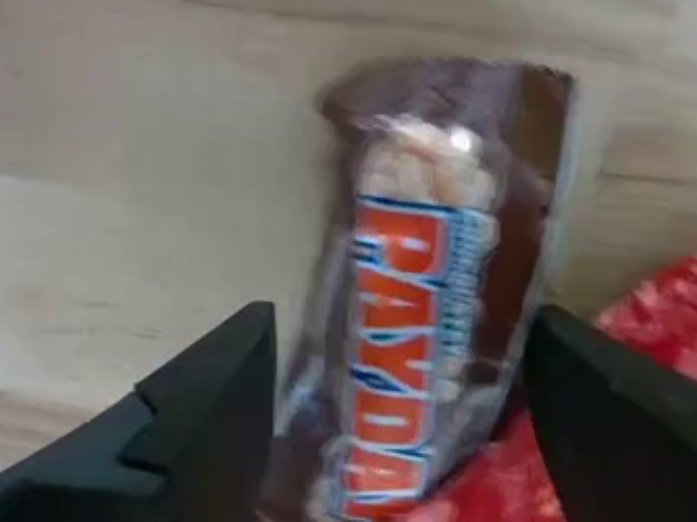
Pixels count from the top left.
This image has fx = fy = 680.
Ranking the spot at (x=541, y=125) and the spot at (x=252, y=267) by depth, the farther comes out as the spot at (x=252, y=267).
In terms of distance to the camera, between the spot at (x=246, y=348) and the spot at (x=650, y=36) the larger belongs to the spot at (x=650, y=36).
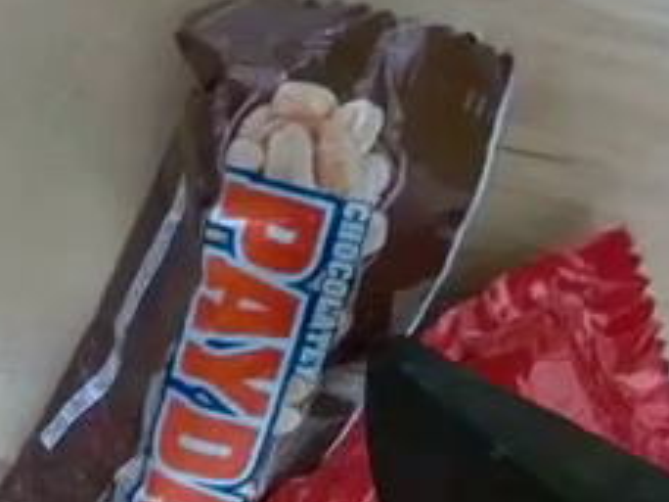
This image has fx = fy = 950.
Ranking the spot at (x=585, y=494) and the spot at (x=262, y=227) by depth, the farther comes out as the spot at (x=262, y=227).
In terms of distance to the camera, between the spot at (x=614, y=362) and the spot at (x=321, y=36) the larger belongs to the spot at (x=614, y=362).
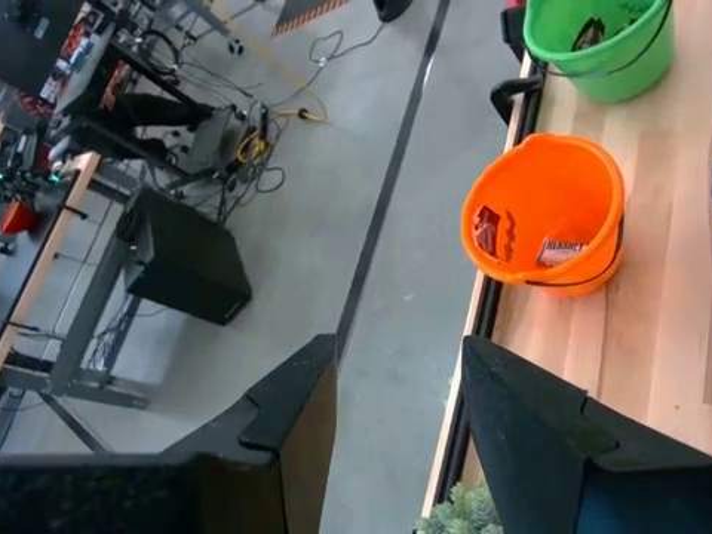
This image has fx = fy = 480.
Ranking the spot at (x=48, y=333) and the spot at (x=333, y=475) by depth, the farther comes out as the spot at (x=48, y=333).
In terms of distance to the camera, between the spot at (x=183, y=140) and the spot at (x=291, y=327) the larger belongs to the spot at (x=183, y=140).
